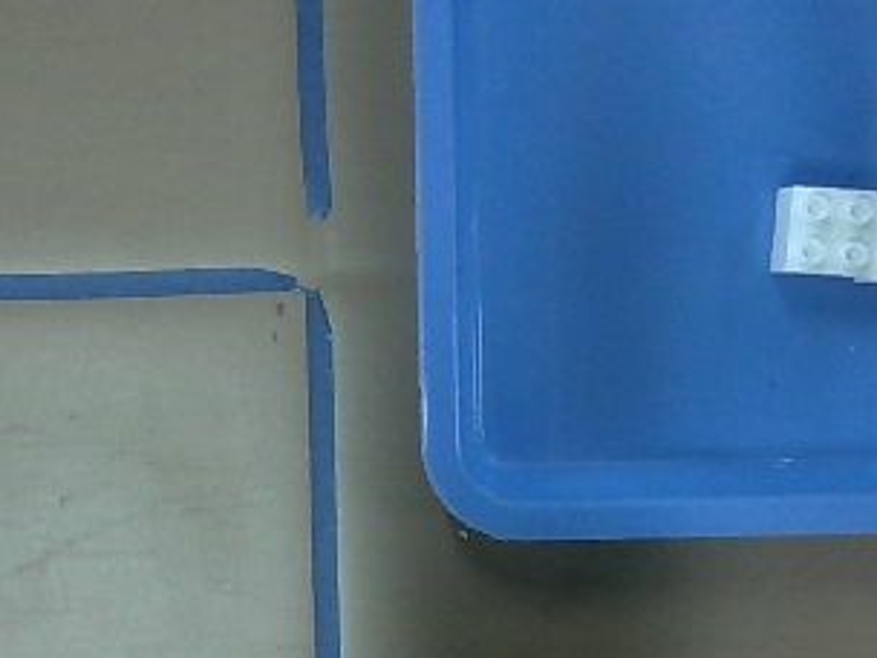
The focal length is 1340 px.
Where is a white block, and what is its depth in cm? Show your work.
Position in the image: (861, 235)
Opposite edges: (862, 281), (871, 192)
Size in the image = sqrt((871 - 862)^2 + (281 - 192)^2) = 89 px
True size ≈ 3.3 cm
Distance = focal length * true size / size in the image = 1340 * 3.3 / 89 = 49.7 cm
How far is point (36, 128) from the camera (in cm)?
50.9
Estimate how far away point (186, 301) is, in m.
0.51
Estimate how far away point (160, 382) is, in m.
0.52
